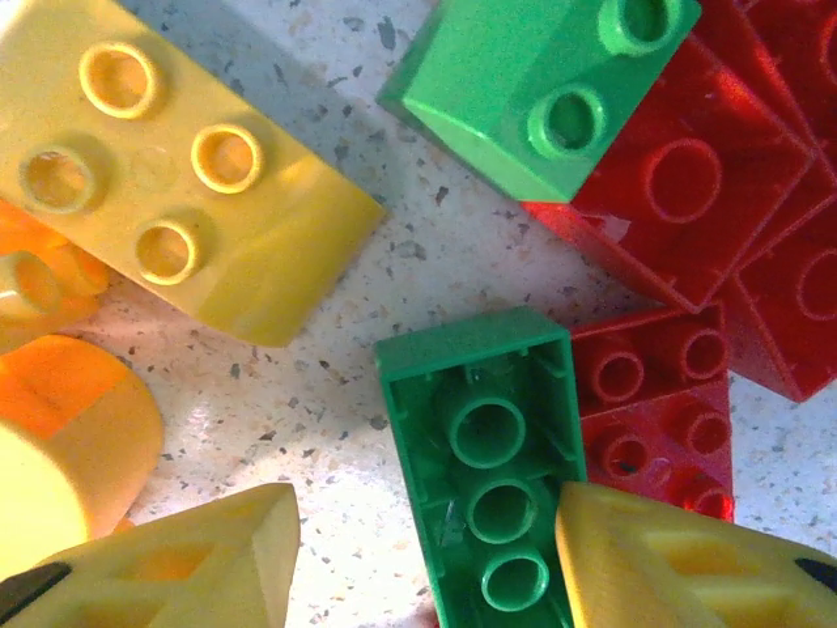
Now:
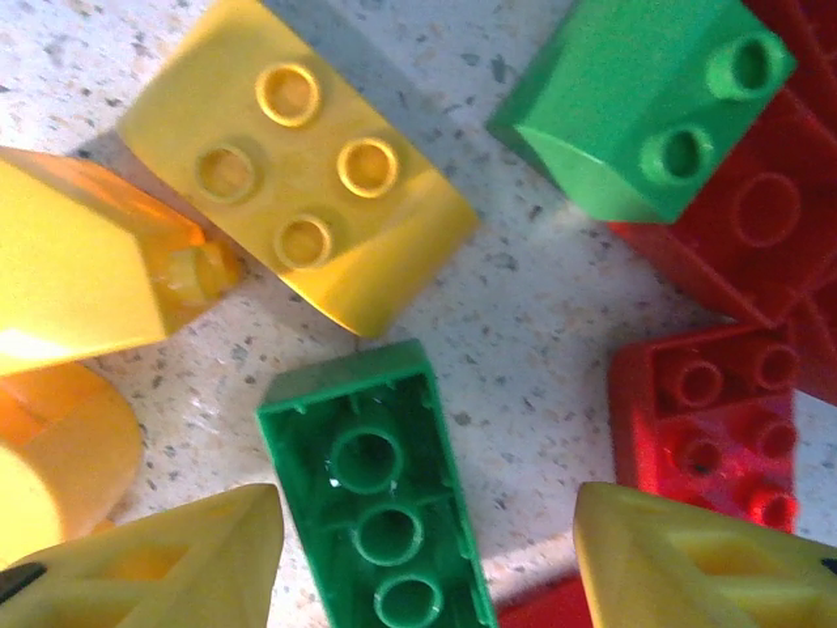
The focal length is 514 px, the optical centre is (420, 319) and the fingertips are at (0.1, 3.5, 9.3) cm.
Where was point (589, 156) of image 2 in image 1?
[470, 129]
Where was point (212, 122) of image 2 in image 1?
[34, 121]
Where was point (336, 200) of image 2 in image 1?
[198, 199]
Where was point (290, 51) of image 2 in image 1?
[115, 29]
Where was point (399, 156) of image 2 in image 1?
[261, 142]
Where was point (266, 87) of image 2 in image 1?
[91, 74]
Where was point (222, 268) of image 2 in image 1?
[78, 275]
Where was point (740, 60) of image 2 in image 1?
[632, 7]
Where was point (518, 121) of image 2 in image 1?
[403, 92]
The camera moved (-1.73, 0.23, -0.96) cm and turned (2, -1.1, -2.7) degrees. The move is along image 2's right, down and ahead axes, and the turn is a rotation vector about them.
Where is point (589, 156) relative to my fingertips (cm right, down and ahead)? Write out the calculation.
Match in image 1: (470, 129)
Lens distortion: small
Without the rotation = (470, 129) rotated by (-2, 1.1, 2.7) degrees = (488, 152)
Parallax in x = 488 − 589 = -101 px
Pixels from centre = 488 − 420 = 68 px
Depth = (focal length × move right − pixels from centre × move ahead) / parallax = (514 × (-1.73) − 68 × (-0.96)) / (-101) = (-889.22 − (-65.28)) / (-101) = -823.94 / (-101) = 8.2 cm
Right of the camera = (x − centre x) × depth / focal length = (589 − 420) × 8.2 / 514 = 2.7 cm
Down from the camera = (y − centre y) × depth / focal length = (156 − 319) × 8.2 / 514 = -2.6 cm
Offset = (right, down, depth) − fingertips = (2.7, -2.6, 8.2) − (0.1, 3.5, 9.3) = (2.6, -6.1, -1.1) cm
Would the fingertips close on that exact spot? no
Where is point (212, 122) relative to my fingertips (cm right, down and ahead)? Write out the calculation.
Match in image 1: (34, 121)
Lens distortion: small
Without the rotation = (34, 121) rotated by (-2, 1.1, 2.7) degrees = (63, 127)
Parallax in x = 63 − 212 = -149 px
Pixels from centre = 63 − 420 = -357 px
Depth = (focal length × move right − pixels from centre × move ahead) / parallax = (514 × (-1.73) − (-357) × (-0.96)) / (-149) = (-889.22 − 342.72) / (-149) = -1231.94 / (-149) = 8.3 cm
Right of the camera = (x − centre x) × depth / focal length = (212 − 420) × 8.3 / 514 = -3.4 cm
Down from the camera = (y − centre y) × depth / focal length = (122 − 319) × 8.3 / 514 = -3.2 cm
Offset = (right, down, depth) − fingertips = (-3.4, -3.2, 8.3) − (0.1, 3.5, 9.3) = (-3.5, -6.7, -1.0) cm
Would the fingertips close on that exact spot? no
